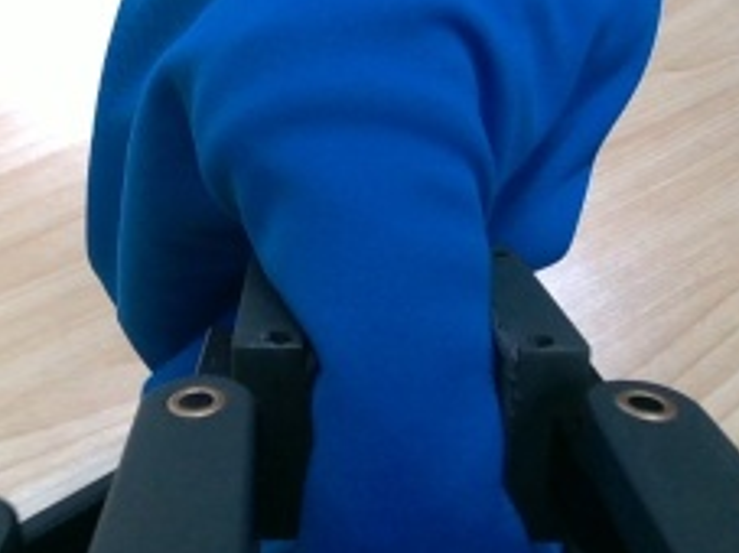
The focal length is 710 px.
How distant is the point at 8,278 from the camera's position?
0.824 feet

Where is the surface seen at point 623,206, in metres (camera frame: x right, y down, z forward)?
(0.106, -0.030, 0.305)

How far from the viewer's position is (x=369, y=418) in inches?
3.05

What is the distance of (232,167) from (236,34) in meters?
0.016

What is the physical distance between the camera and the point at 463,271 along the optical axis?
0.082 metres

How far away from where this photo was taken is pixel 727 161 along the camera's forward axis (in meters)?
0.328

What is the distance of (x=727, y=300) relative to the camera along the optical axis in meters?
0.285

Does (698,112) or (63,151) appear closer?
(63,151)

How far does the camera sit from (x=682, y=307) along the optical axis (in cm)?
28.1

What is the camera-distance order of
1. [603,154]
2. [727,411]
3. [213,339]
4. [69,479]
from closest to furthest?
[213,339]
[69,479]
[727,411]
[603,154]

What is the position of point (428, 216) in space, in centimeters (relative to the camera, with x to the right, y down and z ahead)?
(0.7, -0.7, 8.2)

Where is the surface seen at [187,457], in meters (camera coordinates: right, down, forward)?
(-0.016, 0.016, 0.063)

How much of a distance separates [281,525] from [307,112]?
0.047 meters

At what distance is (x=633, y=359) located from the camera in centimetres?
26.6

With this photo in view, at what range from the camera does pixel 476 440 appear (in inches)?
3.06

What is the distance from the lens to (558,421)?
7.8 cm

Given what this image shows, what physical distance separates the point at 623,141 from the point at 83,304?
24.3 cm

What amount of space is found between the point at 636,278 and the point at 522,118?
0.696 ft

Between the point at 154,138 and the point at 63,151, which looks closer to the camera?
the point at 154,138

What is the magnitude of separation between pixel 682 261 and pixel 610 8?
21.9 cm

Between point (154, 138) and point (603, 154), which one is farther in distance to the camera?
point (603, 154)

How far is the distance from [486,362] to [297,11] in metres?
0.047

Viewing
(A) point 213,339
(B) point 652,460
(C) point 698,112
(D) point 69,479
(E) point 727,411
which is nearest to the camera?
(B) point 652,460
